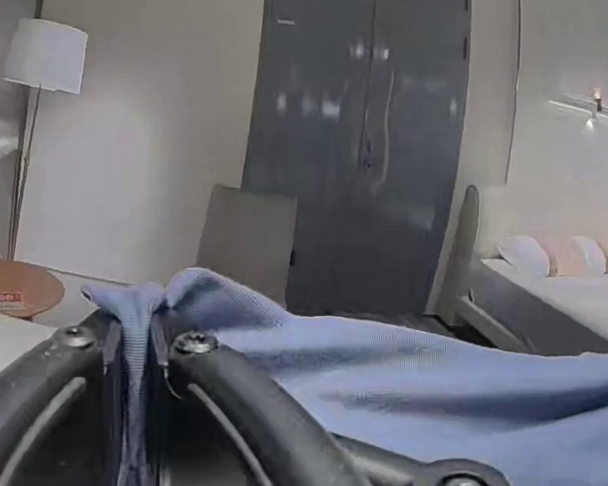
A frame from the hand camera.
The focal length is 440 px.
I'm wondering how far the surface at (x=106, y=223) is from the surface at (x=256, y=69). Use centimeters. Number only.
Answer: 130.4
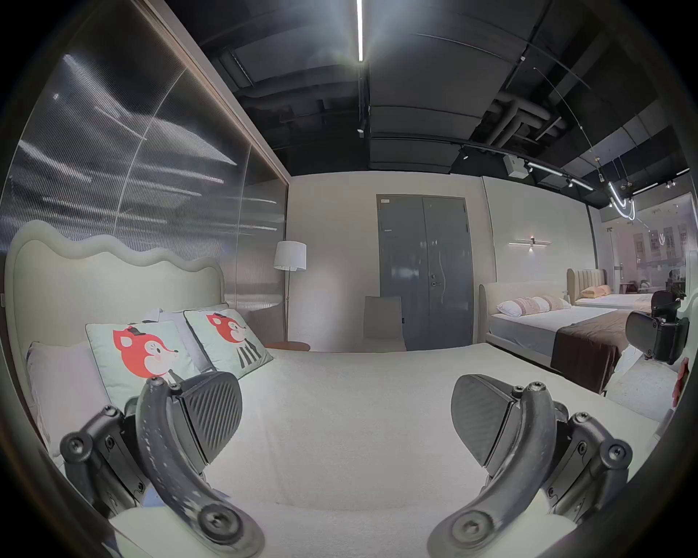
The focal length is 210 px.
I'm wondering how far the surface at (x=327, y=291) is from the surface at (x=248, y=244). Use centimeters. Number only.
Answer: 130.4
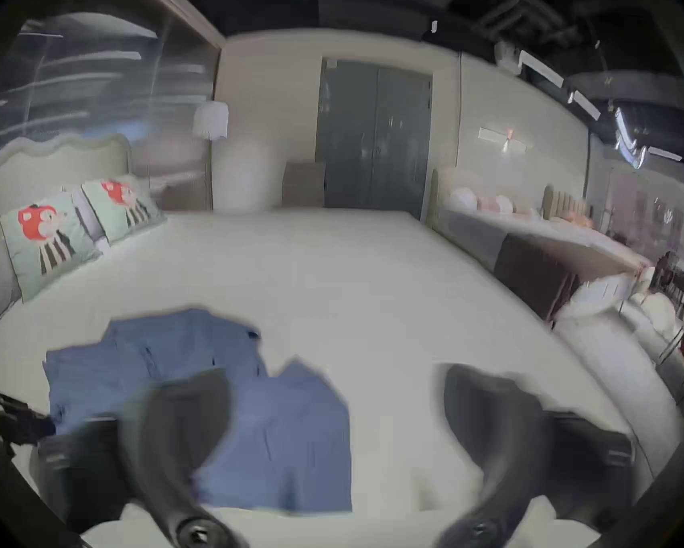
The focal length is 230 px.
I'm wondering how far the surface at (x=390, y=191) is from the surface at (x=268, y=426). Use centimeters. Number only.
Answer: 296.4
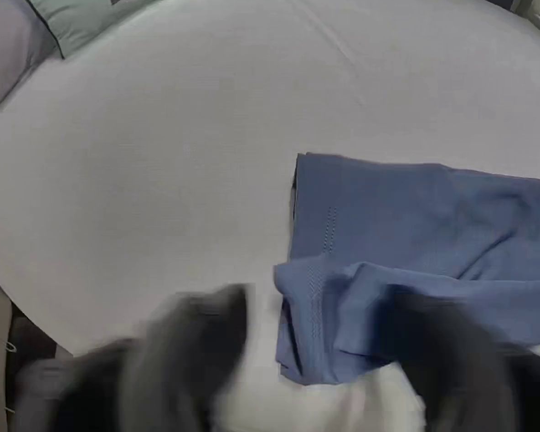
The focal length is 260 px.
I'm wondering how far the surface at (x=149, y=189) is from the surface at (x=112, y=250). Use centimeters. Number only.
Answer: 5.3
